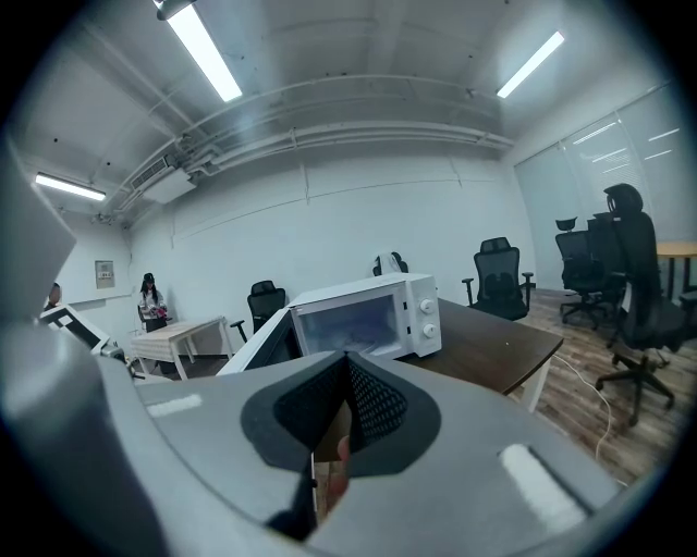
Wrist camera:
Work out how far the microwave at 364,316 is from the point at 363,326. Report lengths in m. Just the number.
0.04
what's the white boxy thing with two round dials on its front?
it's a microwave.
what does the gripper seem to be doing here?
it seems to be working at a table with a microwave on it, maybe about to use the microwave.
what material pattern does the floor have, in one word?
wood
